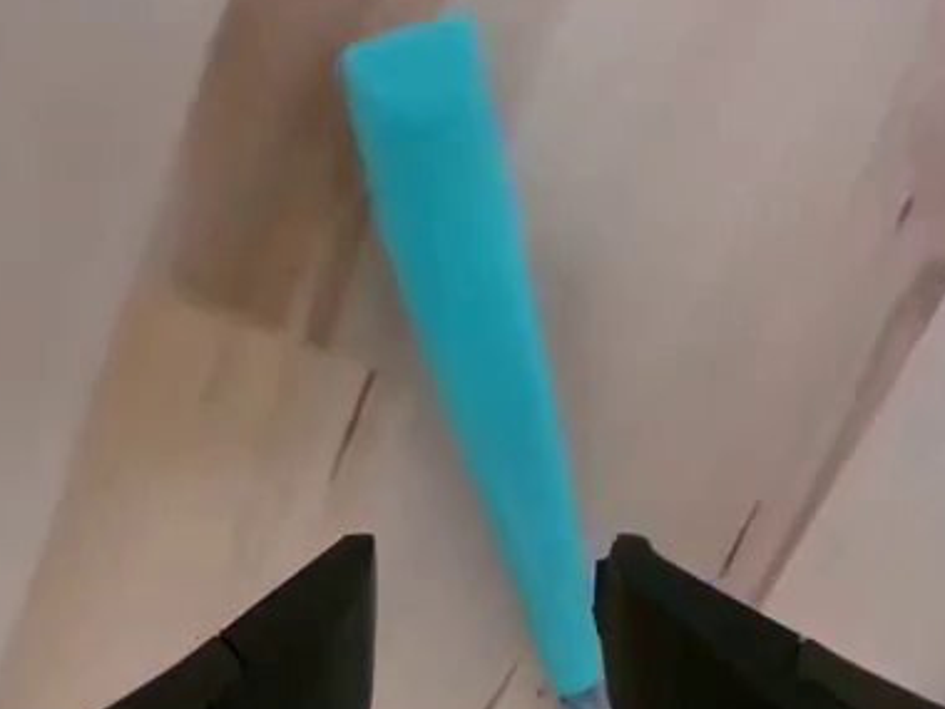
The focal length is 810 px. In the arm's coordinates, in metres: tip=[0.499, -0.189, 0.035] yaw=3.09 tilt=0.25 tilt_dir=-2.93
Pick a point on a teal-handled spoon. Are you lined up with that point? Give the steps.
Teal-handled spoon: pixel (468, 332)
Spot straight below the gripper: (396, 464)
Offset right in the image: about 0.007 m
Offset up in the image: about 0.028 m
Image right, in the arm's axes = (cos(yaw), sin(yaw)) = (cos(3.09), sin(3.09)) = (-0.999, 0.052)
Image up, in the arm's axes = (-sin(yaw), cos(yaw)) = (-0.052, -0.999)
Move = offset right * image right + offset up * image up = 0.007 * (-0.999, 0.052) + 0.028 * (-0.052, -0.999) = (-0.008, -0.028) m
Target = tip + move = (0.499, -0.189) + (-0.008, -0.028) = (0.491, -0.217) m
Distance to move = sqrt((-0.008)^2 + (-0.028)^2) = 0.029 m
Lined up (within 0.02 m)? 0.029 >= 0.02, so no
